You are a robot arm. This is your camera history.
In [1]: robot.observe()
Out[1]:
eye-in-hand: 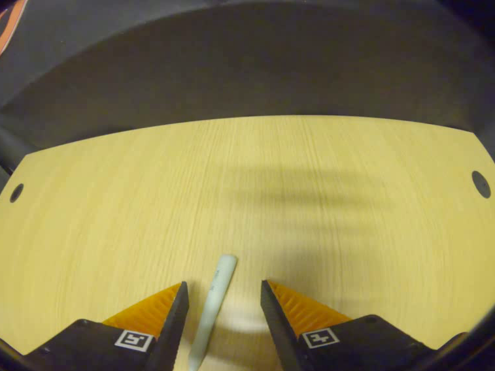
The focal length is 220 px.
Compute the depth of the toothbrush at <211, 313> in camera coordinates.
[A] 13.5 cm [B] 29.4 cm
[A] 13.5 cm

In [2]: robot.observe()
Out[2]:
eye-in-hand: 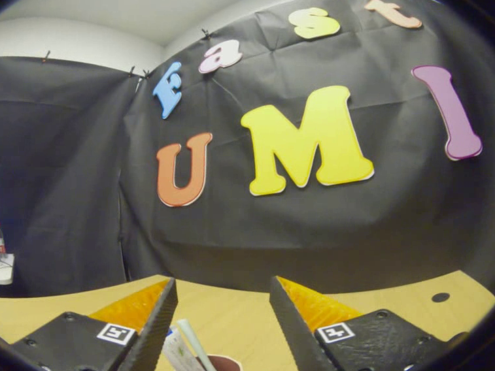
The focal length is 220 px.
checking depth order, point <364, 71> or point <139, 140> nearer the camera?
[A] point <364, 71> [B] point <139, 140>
[A] point <364, 71>

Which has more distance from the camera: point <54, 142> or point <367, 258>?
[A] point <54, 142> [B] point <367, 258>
[A] point <54, 142>

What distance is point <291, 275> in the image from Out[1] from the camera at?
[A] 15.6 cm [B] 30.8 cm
[A] 15.6 cm

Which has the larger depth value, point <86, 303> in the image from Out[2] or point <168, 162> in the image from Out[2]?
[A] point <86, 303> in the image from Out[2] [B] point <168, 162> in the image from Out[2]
[B] point <168, 162> in the image from Out[2]

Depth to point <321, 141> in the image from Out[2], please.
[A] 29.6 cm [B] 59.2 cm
[B] 59.2 cm

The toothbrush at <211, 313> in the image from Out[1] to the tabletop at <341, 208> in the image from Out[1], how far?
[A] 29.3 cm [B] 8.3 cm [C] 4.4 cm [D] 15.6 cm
[D] 15.6 cm

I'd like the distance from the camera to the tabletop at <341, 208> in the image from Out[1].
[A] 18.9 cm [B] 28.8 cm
[A] 18.9 cm

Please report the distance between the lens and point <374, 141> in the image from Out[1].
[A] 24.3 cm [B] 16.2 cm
[A] 24.3 cm

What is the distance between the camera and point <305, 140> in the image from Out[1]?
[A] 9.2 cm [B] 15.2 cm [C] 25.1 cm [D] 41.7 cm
[C] 25.1 cm

